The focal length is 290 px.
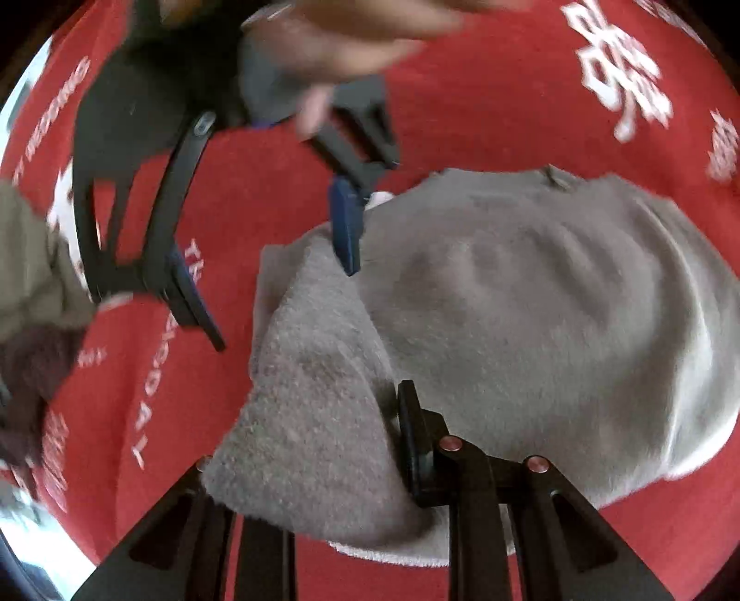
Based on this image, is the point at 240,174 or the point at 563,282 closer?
the point at 563,282

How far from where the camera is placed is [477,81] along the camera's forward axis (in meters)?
0.18

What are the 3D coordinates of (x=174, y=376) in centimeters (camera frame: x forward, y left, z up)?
(22.2, 19.1, -5.9)

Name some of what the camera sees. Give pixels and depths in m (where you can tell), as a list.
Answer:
- red cloth [486, 115]: 0.207 m
- garment [314, 393]

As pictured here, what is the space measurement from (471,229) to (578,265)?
0.274 ft

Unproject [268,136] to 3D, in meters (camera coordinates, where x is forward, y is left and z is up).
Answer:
(0.222, 0.101, 0.172)

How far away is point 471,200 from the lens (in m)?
0.22

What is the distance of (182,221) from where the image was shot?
286 millimetres

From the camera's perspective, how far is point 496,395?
5.44 inches

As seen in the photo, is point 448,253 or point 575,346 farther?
point 448,253

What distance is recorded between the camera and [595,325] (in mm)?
125

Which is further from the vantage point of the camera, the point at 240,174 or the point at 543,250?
the point at 240,174

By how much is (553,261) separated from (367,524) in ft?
0.57

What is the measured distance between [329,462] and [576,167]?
35.7 centimetres

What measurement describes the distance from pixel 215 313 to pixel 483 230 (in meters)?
0.25

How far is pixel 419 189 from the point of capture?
0.25m

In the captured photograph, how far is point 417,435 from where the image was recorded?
87 millimetres

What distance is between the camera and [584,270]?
0.14 meters
